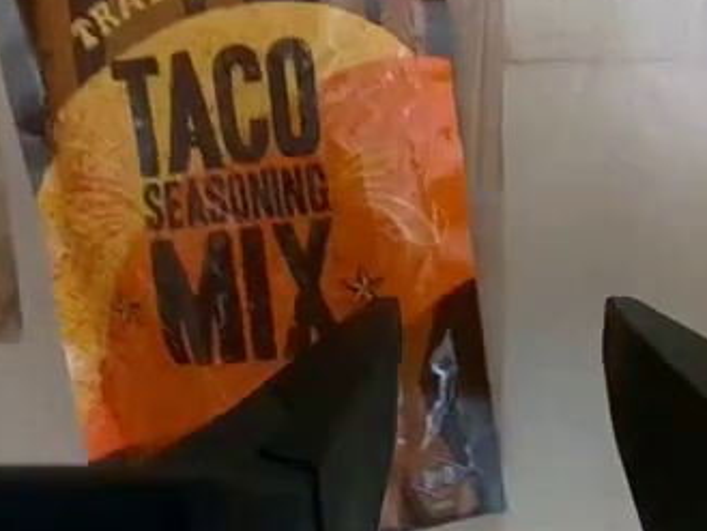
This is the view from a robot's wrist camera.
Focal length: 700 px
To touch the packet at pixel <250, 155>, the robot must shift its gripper 4.1 centimeters to the left, 2.3 centimeters up and 1.2 centimeters forward.
